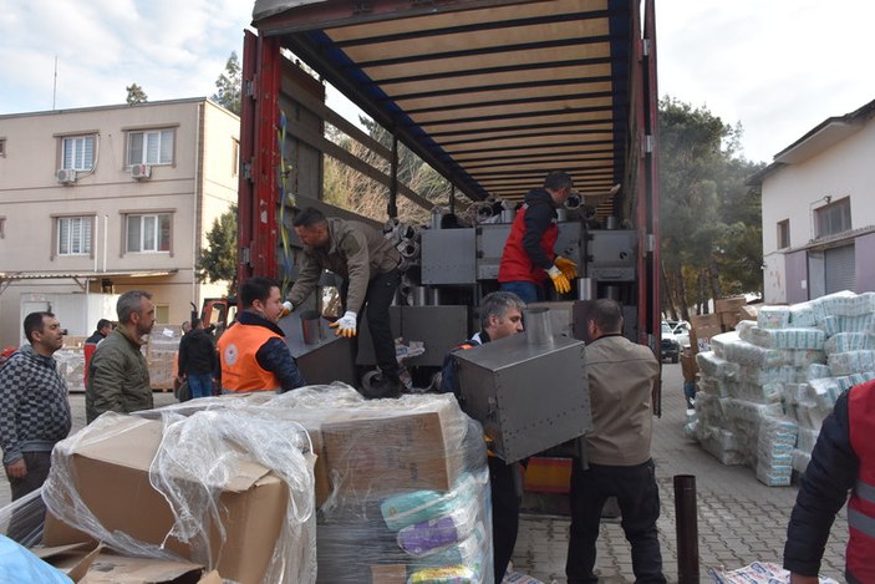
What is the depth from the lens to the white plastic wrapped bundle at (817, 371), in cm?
599.6
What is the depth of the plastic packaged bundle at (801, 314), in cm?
625.0
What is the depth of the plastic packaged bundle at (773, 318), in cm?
633.2
